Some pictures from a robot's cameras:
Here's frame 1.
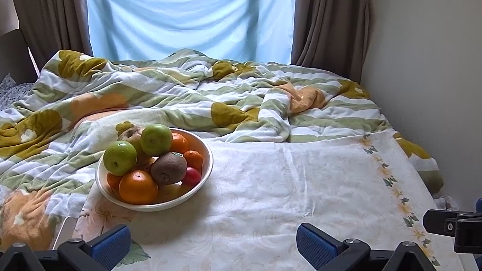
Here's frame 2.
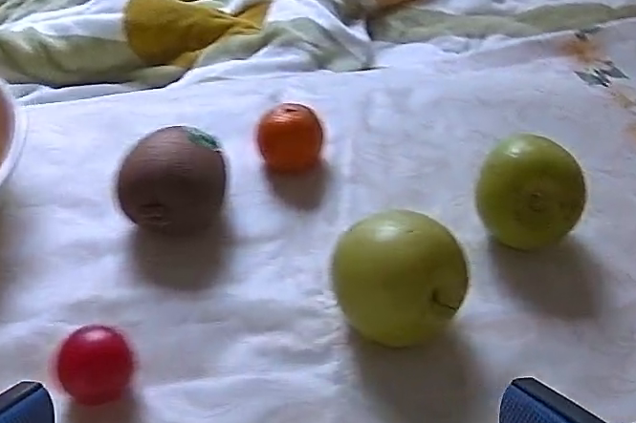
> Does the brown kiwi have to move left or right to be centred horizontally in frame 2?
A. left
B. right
B
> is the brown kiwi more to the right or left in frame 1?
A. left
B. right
A
